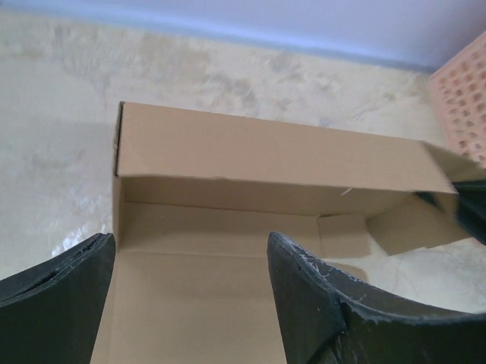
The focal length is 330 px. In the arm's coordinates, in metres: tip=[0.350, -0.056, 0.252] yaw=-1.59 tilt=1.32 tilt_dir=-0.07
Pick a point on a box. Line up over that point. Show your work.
Box: at (227, 178)
Spot straight below the gripper: (155, 305)
Error right in the image ≈ 0.033 m
Error up in the image ≈ 0.064 m
Image right, in the arm's axes = (cos(yaw), sin(yaw)) = (cos(-1.59), sin(-1.59)) = (-0.019, -1.000)
Image up, in the arm's axes = (-sin(yaw), cos(yaw)) = (1.000, -0.019)
Move = error right * image right + error up * image up = 0.033 * (-0.019, -1.000) + 0.064 * (1.000, -0.019) = (0.063, -0.034) m
Goal = tip + move = (0.350, -0.056) + (0.063, -0.034) = (0.413, -0.090) m
Length of the move = sqrt(0.063^2 + (-0.034)^2) = 0.072 m
Lined up to begin with (within 0.02 m)? 0.072 >= 0.02, so no
